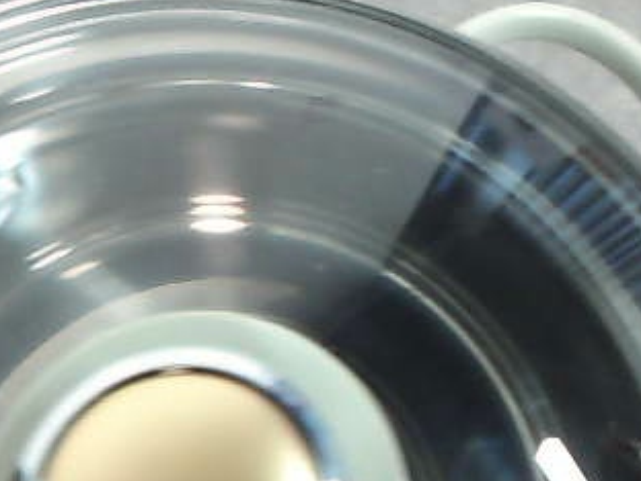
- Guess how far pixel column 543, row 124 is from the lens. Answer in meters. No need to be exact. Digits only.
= 0.22
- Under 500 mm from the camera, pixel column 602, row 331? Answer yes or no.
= yes
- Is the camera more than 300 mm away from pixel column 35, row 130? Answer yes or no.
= no
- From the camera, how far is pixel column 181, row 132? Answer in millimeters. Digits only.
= 224
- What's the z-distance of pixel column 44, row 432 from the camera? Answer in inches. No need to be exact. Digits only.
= 5
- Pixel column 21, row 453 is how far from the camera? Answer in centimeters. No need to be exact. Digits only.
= 13
